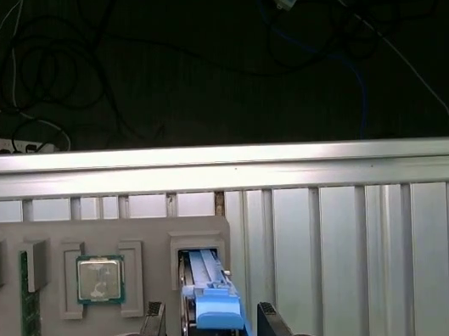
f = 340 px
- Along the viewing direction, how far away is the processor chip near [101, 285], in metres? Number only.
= 0.260
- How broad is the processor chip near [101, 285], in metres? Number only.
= 0.034
